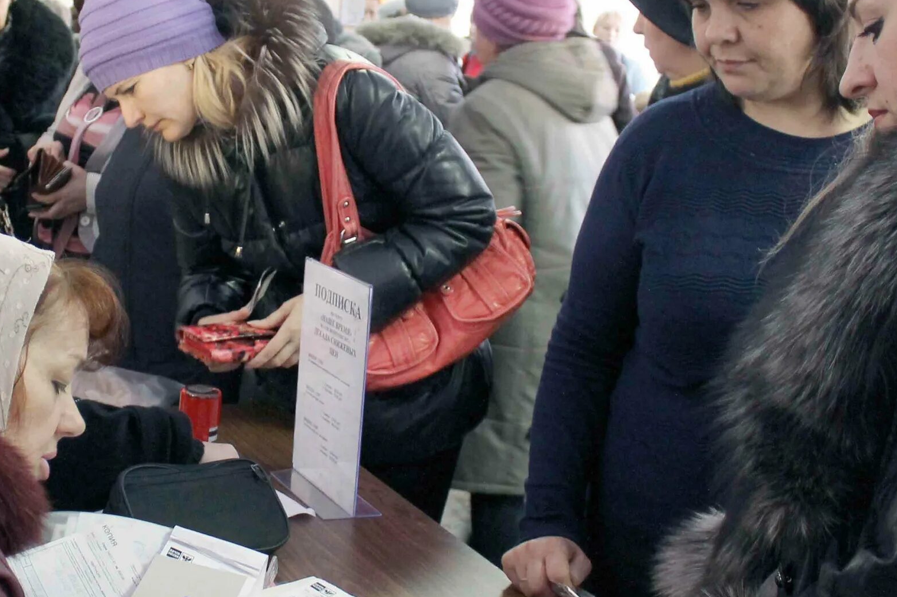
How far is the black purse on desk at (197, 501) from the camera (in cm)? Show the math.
Edge pixels: (115, 481), (289, 528)
Real span ≈ 24.1 cm
Apparent span = √((289 - 115)² + (528 - 481)²) = 180 px
Focal length ≈ 1270 px
Distance = focal length × real span / apparent span = 1270 × 24.1 / 180 = 170.0 cm
